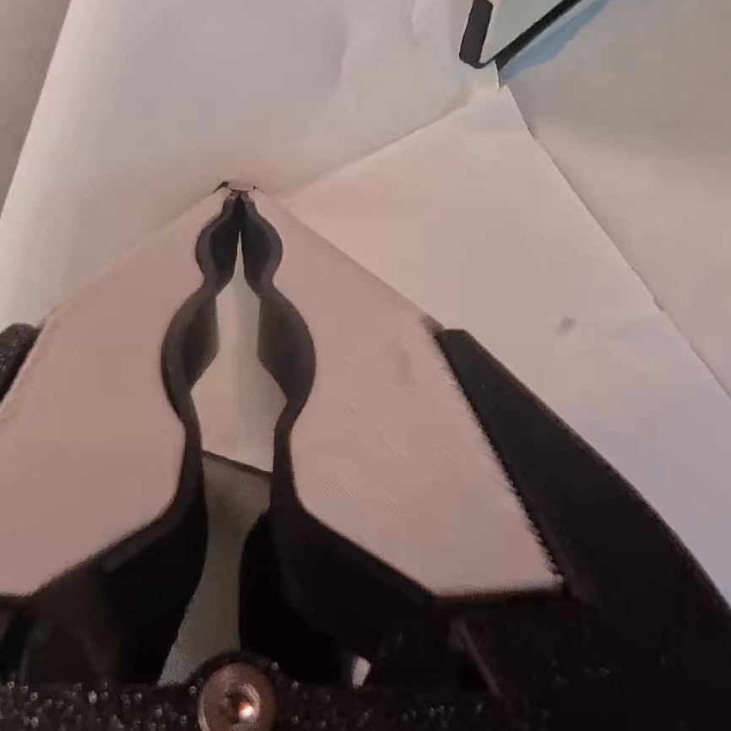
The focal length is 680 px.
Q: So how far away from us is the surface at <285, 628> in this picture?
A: Approx. 0.147 m.
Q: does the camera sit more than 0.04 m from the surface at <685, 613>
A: Yes.
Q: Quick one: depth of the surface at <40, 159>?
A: Approx. 0.142 m.
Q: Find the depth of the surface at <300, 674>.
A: Approx. 0.148 m.
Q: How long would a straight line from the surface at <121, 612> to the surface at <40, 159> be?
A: Approx. 0.115 m.
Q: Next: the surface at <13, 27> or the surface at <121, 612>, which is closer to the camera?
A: The surface at <121, 612>.
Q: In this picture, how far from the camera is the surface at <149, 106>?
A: Approx. 0.145 m.
